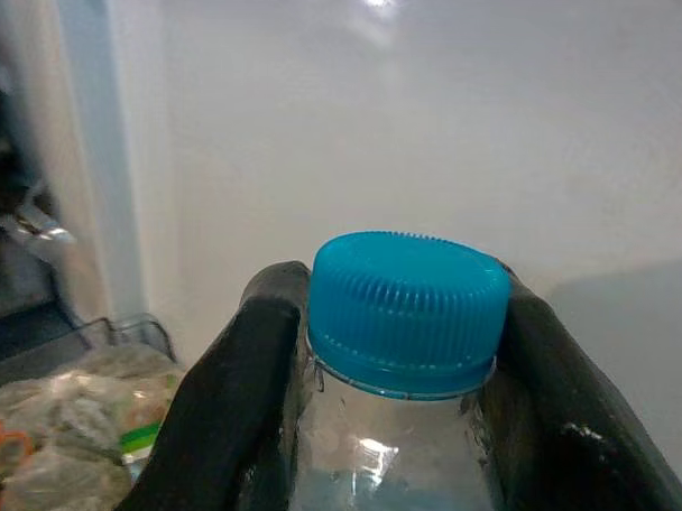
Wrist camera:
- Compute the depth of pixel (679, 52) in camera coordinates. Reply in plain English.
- The camera's distance to pixel (679, 52) comes out to 8.3 cm.
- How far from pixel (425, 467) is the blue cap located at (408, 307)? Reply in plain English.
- From the blue cap located at (408, 307) to pixel (425, 467) it is 2.9 cm.
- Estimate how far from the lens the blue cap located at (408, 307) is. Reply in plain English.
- Looking through the camera, the blue cap located at (408, 307) is about 6.1 cm away.
